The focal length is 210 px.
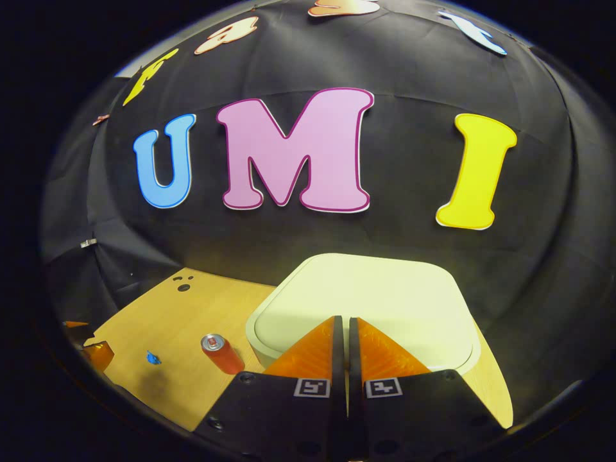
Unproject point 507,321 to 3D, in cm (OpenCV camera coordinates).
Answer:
(67.2, 36.3, 38.5)

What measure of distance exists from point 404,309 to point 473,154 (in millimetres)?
377

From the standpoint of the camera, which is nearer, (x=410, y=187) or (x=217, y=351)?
(x=217, y=351)

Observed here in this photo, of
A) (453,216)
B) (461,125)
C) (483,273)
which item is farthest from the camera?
(483,273)

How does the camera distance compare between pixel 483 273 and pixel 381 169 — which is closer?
pixel 381 169

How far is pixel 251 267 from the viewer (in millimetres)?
624

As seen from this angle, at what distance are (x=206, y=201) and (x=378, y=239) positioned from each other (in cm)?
46.2

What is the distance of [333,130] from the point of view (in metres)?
0.355

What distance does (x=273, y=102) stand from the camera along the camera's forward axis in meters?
0.352

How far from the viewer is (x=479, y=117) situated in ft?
0.797

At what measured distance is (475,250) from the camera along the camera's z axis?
39.0cm

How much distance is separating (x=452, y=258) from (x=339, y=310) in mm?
411

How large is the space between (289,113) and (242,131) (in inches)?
4.56

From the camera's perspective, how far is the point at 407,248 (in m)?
0.441

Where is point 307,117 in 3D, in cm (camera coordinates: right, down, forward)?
(-1.2, -25.6, 35.3)

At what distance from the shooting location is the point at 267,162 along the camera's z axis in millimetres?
420

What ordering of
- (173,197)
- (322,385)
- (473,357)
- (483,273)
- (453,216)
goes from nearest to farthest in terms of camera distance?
(322,385)
(473,357)
(453,216)
(483,273)
(173,197)

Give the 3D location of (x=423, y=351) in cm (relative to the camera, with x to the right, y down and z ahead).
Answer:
(8.4, 10.6, 11.4)

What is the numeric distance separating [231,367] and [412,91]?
2.357 ft

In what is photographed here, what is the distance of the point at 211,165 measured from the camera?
45.5 centimetres

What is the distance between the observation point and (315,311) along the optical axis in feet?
0.589

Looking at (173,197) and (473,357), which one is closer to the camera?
(473,357)

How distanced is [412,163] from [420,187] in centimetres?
5.9
